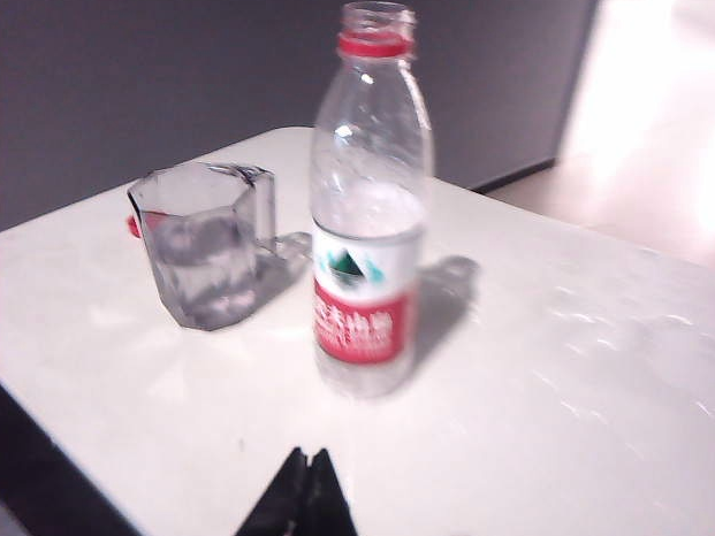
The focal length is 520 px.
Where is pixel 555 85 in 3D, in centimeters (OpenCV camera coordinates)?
(87.0, -80.2, 229.8)

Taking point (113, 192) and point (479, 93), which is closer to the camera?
point (113, 192)

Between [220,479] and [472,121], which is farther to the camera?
[472,121]

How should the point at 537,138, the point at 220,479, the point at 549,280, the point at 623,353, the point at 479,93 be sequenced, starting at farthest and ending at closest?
the point at 537,138, the point at 479,93, the point at 549,280, the point at 623,353, the point at 220,479

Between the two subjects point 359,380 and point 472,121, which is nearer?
point 359,380

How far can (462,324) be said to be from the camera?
0.41m

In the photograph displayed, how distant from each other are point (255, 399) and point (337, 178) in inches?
6.59

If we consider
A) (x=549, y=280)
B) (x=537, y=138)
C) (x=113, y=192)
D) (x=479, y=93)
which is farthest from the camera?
(x=537, y=138)

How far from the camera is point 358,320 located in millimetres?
293

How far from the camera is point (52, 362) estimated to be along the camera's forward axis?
0.37 metres

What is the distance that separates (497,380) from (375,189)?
180 mm

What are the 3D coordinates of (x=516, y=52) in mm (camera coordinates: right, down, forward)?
(612, -832, 2016)

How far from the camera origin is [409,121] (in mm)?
245

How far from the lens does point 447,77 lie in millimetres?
1841

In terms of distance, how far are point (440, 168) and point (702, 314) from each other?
1712 mm

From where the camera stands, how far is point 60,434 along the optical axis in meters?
0.32

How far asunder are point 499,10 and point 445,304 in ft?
5.75

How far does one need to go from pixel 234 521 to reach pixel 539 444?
0.592 feet

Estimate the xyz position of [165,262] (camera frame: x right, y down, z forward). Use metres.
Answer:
(-0.129, -0.004, 0.356)

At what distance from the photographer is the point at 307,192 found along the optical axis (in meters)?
0.58

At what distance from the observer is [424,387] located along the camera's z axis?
1.157 ft

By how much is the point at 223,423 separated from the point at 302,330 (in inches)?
3.72

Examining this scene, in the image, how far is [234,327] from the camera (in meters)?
0.40
